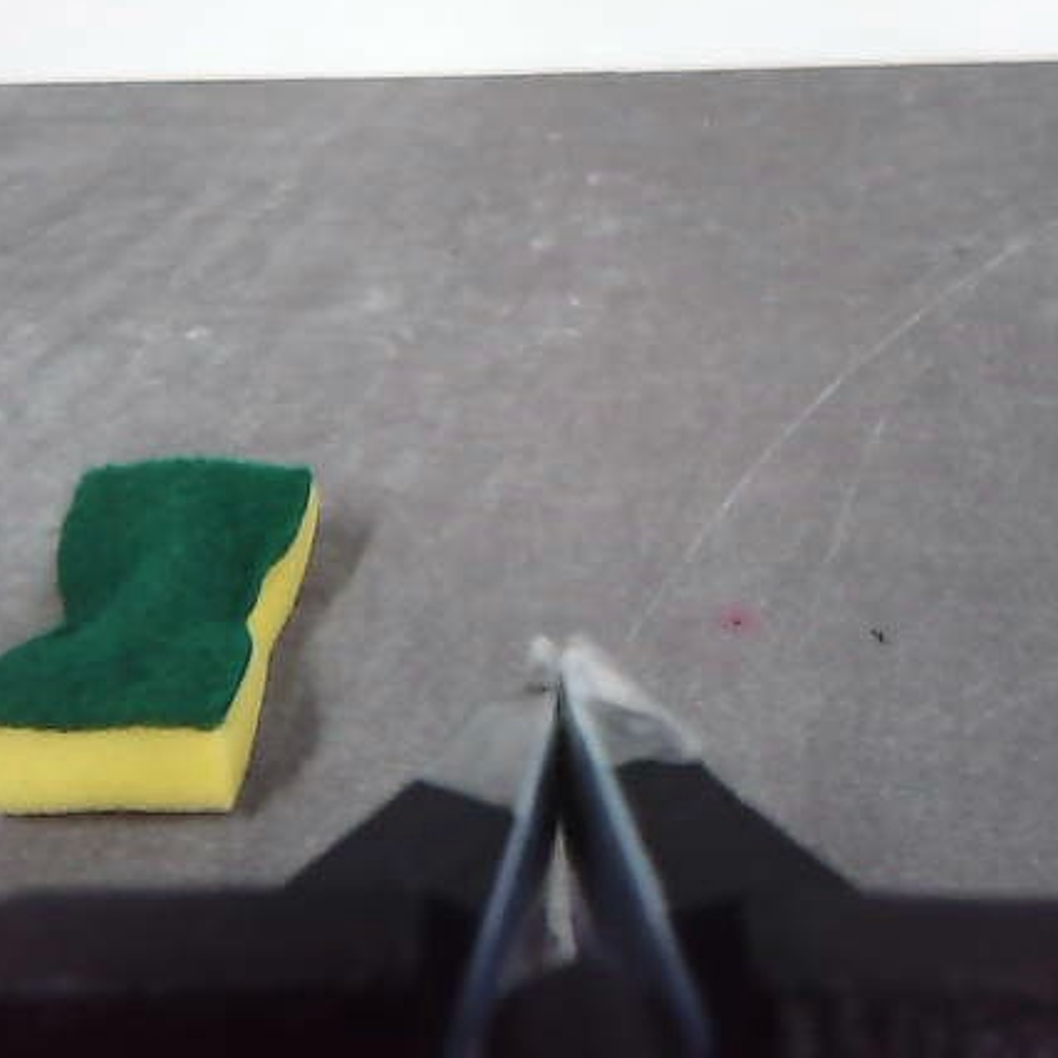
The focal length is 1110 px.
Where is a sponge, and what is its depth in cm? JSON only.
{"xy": [127, 709], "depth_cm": 25.1}
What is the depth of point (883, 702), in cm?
28.4
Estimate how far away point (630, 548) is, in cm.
34.0
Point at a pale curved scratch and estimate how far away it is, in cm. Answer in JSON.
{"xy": [974, 276], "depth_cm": 47.5}
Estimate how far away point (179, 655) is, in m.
0.265
